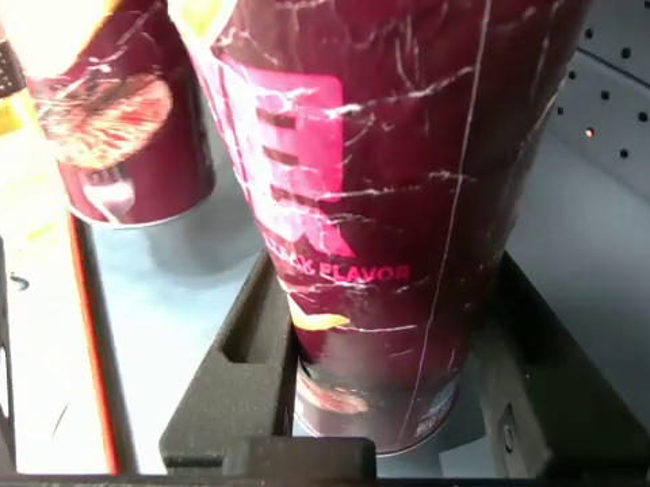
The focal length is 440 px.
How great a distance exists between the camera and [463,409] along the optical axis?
185mm

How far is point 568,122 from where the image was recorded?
266 millimetres

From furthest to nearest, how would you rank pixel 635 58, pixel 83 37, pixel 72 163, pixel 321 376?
pixel 635 58, pixel 72 163, pixel 83 37, pixel 321 376

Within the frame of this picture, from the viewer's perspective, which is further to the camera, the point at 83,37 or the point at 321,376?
the point at 83,37

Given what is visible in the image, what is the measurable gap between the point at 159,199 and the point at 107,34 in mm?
69

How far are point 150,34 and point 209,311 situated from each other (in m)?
0.130

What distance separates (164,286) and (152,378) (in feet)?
0.167

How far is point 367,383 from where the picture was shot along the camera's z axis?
0.312 feet

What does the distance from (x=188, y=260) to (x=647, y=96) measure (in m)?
0.259

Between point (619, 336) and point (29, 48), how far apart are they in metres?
0.262

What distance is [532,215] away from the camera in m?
0.248

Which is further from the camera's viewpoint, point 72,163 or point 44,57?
point 72,163

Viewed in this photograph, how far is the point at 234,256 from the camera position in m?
0.247

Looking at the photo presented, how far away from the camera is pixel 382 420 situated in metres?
0.107

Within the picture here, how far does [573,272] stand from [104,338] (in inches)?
9.47

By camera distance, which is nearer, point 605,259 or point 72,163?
point 72,163

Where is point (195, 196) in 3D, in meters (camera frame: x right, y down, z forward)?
(-0.060, -0.022, 0.209)

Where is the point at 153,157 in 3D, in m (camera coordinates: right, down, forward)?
(-0.069, -0.035, 0.182)

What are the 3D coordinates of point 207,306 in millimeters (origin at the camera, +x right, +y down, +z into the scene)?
(-60, 32, 230)

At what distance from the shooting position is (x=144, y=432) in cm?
19.3

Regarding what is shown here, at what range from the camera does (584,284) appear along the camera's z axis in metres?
0.218

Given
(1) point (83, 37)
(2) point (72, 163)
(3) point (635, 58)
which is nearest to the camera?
(1) point (83, 37)

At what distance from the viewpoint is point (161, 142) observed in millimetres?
180
